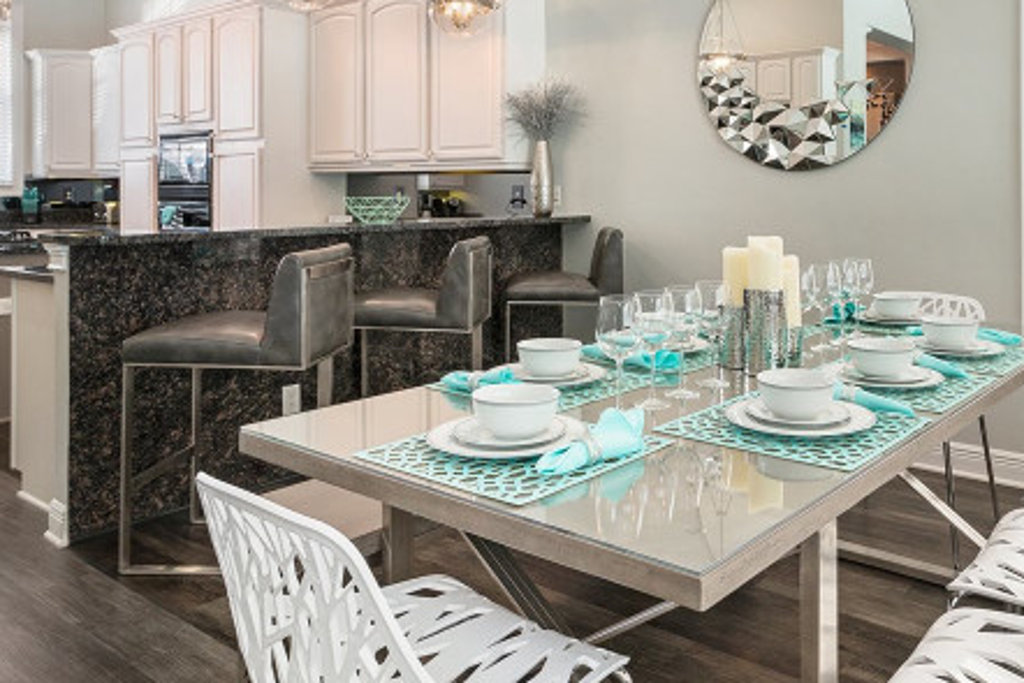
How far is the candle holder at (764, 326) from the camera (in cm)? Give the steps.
Endpoints: (752, 287), (752, 377)
Actual span ~ 19.4 cm
Span in pixels = 377 - 287 = 90 px
Focal length ~ 890 px
Distance from the camera = focal length * actual span / span in pixels = 890 * 19.4 / 90 = 191.8 cm
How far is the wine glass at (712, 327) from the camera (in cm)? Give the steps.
Endpoints: (708, 279), (721, 386)
Actual span ~ 25.6 cm
Span in pixels = sqrt((721 - 708)**2 + (386 - 279)**2) = 108 px
Distance from the camera = focal length * actual span / span in pixels = 890 * 25.6 / 108 = 211.0 cm
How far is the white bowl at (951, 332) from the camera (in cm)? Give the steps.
Endpoints: (921, 331), (978, 333)
Actual span ~ 14.1 cm
Span in pixels = sqrt((978 - 921)**2 + (333 - 331)**2) = 57 px
Distance from the camera = focal length * actual span / span in pixels = 890 * 14.1 / 57 = 220.2 cm
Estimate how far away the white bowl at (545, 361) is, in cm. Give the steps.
Endpoints: (517, 357), (581, 357)
Actual span ~ 13.4 cm
Span in pixels = 581 - 517 = 64 px
Distance from the camera = focal length * actual span / span in pixels = 890 * 13.4 / 64 = 186.3 cm
